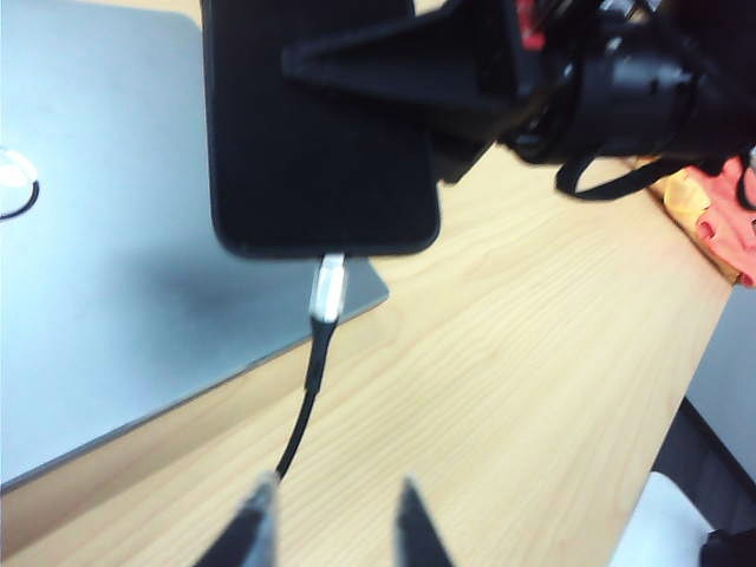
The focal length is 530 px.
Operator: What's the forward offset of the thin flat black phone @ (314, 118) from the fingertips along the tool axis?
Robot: 5.1 inches
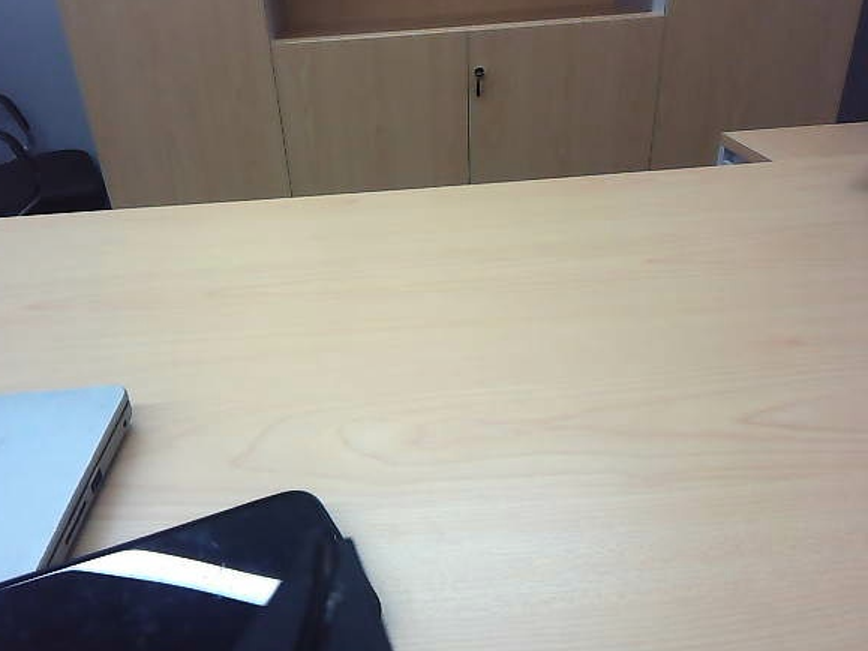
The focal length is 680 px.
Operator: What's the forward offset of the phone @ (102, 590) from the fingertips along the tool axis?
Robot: 3.8 inches
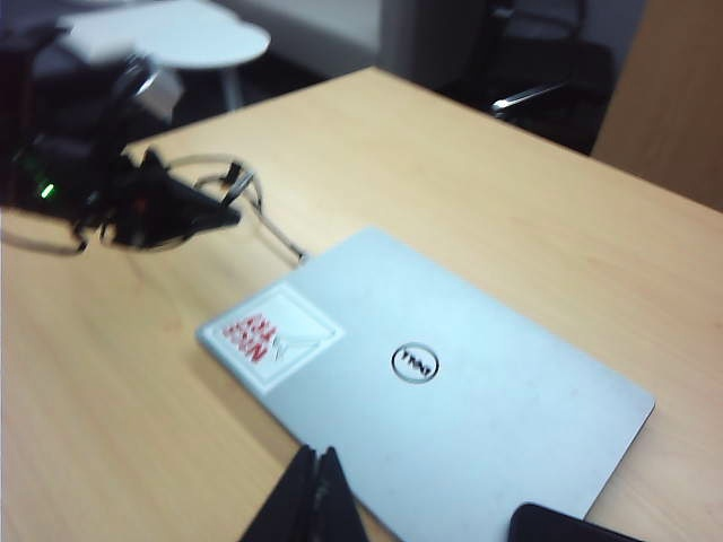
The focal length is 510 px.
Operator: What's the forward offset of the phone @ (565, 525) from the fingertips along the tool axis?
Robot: 5.3 inches
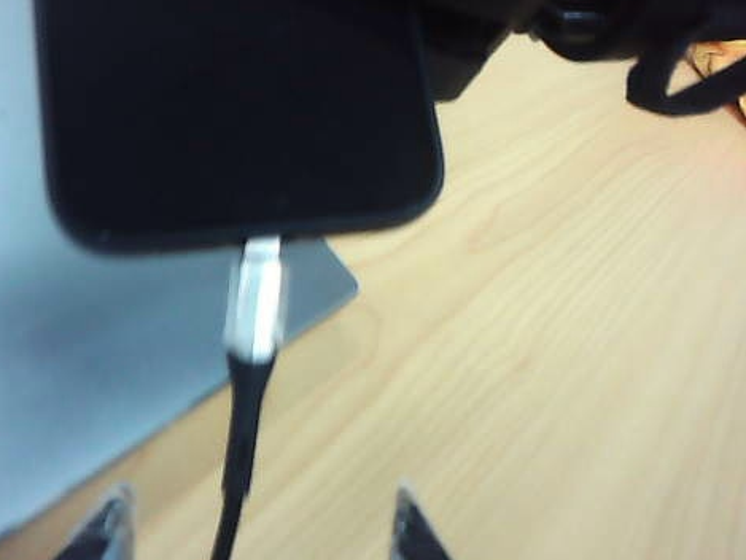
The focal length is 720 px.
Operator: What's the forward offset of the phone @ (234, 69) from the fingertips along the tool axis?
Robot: 3.1 inches
